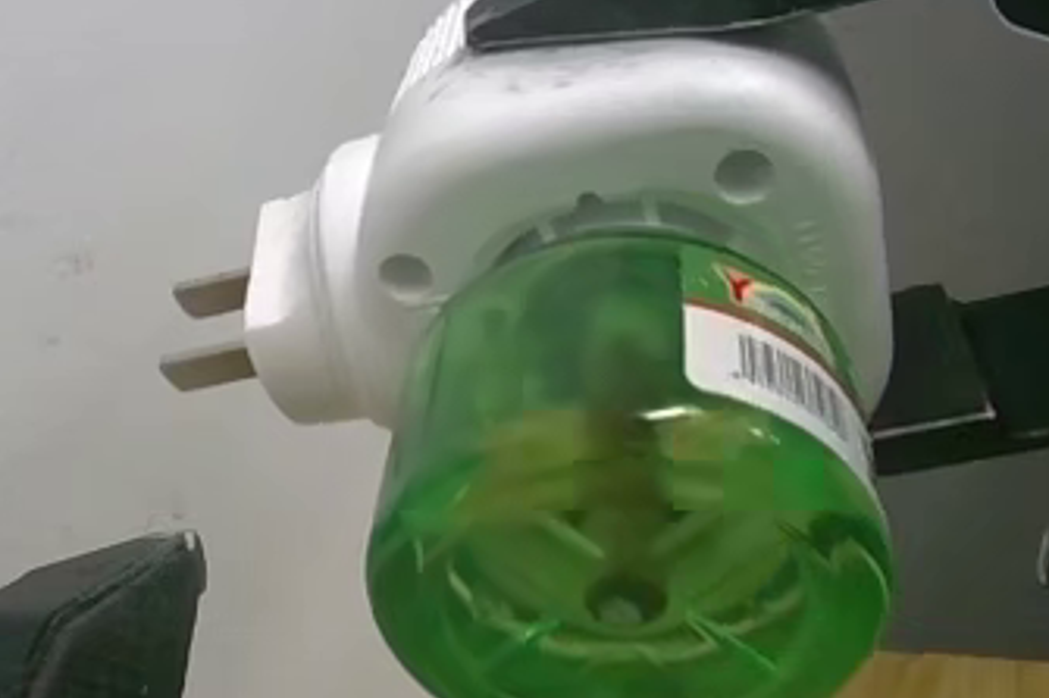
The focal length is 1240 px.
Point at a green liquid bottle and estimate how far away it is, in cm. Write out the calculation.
Location: (630, 552)
Edges: (383, 492), (872, 492)
Span in the image = 872 - 383 = 489 px
Physical span ≈ 3.8 cm
Distance = focal length * physical span / span in the image = 1240 * 3.8 / 489 = 9.6 cm
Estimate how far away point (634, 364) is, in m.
0.093
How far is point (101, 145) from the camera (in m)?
0.290
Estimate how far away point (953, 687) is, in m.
0.505
